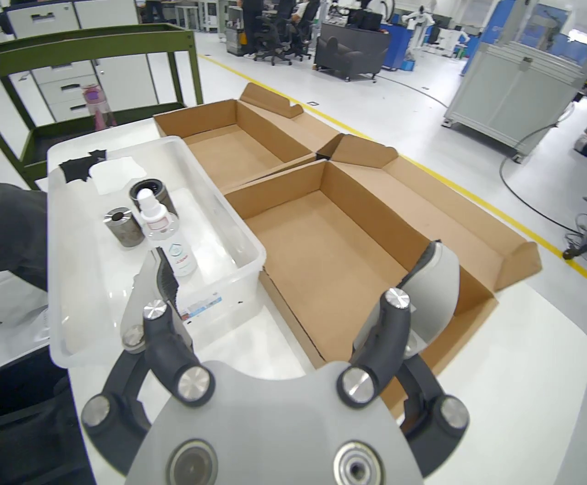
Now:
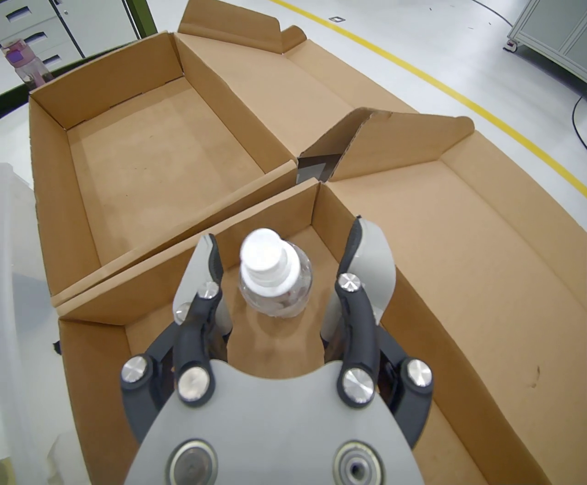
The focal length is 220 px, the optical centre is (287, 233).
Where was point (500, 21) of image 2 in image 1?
[438, 105]
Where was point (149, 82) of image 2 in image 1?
[217, 124]
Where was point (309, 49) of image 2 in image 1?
[305, 117]
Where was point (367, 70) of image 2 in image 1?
hidden
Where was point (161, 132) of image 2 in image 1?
[229, 149]
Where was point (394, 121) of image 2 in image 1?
[355, 139]
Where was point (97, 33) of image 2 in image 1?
[124, 93]
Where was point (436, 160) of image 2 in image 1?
[380, 169]
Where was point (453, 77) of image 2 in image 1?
[403, 145]
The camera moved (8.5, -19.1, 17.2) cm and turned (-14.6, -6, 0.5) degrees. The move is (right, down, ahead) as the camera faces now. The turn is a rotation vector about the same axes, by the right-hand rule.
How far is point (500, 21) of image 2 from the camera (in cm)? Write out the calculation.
Match in image 1: (438, 105)
Lens distortion: too large to triangulate
Estimated depth ≈ 207.9 cm
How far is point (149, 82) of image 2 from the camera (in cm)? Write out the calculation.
Match in image 1: (217, 124)
Lens distortion: too large to triangulate
Estimated depth ≈ 33.2 cm
